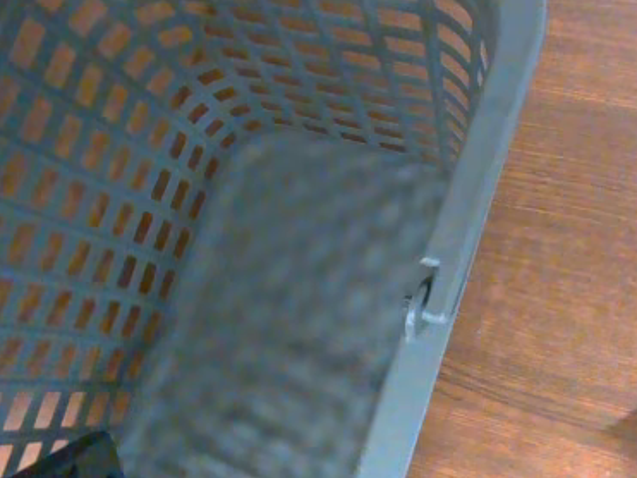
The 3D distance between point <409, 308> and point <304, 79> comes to 27.6 cm.
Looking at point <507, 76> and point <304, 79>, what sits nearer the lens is point <507, 76>.
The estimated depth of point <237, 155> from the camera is 53.2 cm.
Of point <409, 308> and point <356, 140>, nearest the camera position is point <409, 308>.
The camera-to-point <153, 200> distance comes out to 47.2 cm.
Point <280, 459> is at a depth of 45.0 cm.
